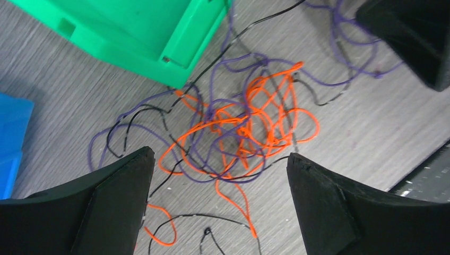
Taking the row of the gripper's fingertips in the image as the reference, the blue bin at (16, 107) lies above it.
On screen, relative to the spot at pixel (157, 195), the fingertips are higher.
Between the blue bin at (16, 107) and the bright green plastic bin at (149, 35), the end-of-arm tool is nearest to the bright green plastic bin.
